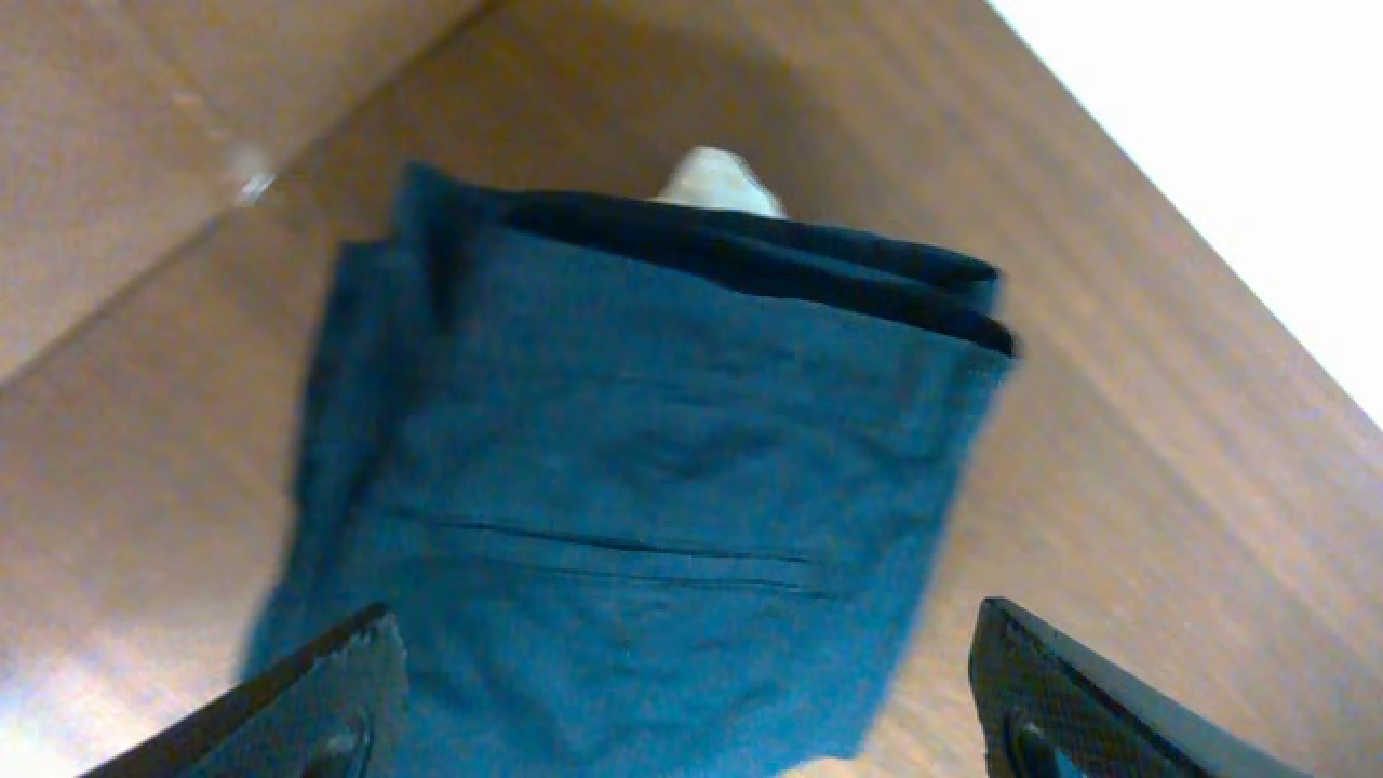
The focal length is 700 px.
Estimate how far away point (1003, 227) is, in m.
0.451
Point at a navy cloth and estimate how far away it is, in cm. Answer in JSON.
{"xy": [569, 539], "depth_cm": 27.0}
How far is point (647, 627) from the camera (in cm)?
27.2
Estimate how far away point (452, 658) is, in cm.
27.2
